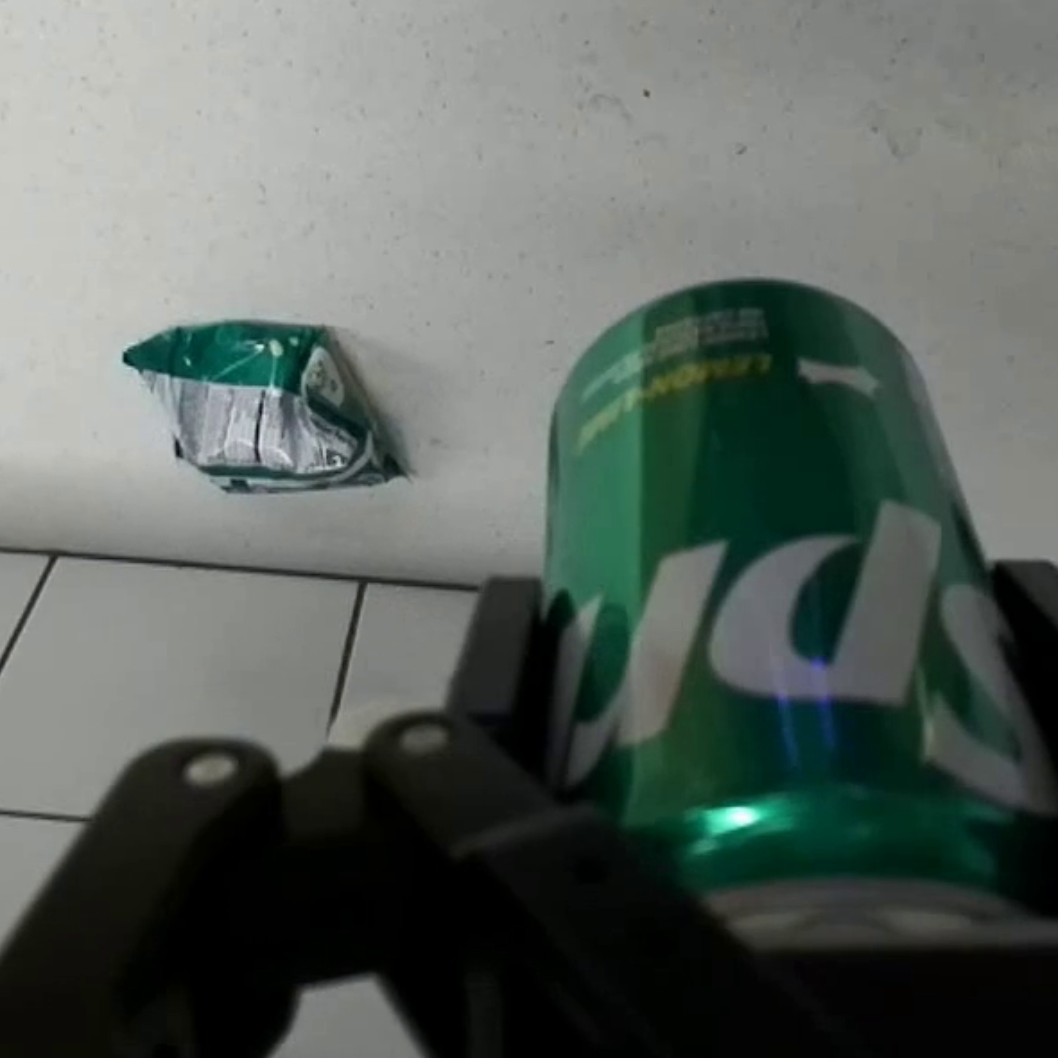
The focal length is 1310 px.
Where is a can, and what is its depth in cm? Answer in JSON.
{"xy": [793, 730], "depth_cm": 12.3}
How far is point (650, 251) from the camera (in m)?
0.689
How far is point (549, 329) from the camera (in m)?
0.723
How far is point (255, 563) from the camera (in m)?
0.849
